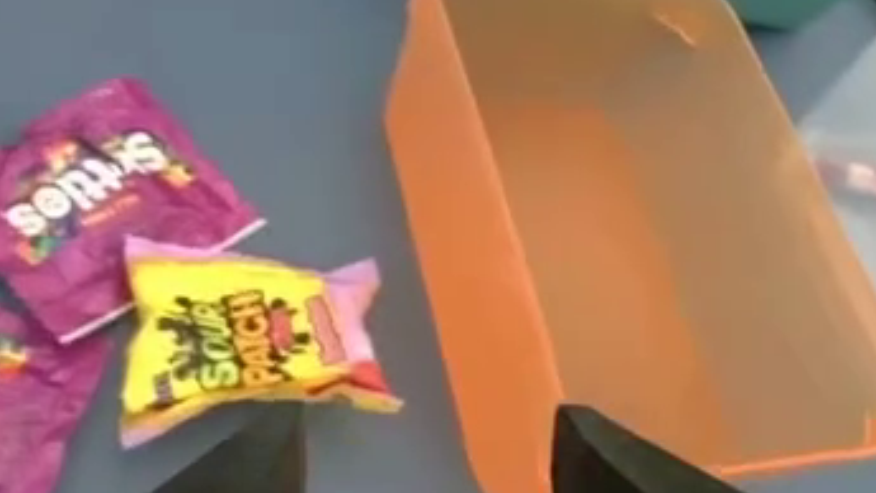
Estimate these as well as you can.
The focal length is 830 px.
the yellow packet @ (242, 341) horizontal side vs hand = left
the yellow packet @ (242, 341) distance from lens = 0.23 m
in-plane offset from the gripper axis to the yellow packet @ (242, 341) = 0.04 m left / 0.04 m down
